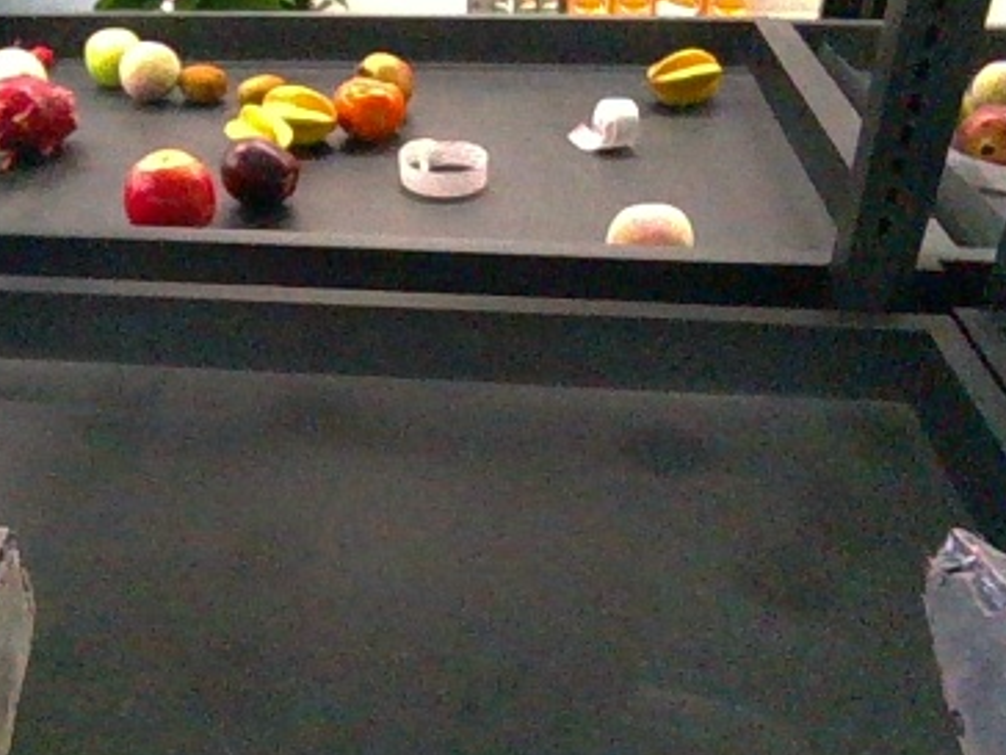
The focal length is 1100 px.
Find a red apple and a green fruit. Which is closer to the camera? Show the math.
Red apple: pixel (169, 192), depth ≈ 106.9 cm
Green fruit: pixel (106, 45), depth ≈ 153.0 cm
Comparison: 106.9 < 153.0
Closer to the camera: red apple
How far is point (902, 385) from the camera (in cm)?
85.5
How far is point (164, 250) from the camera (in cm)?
97.5
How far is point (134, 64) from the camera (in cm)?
146.3
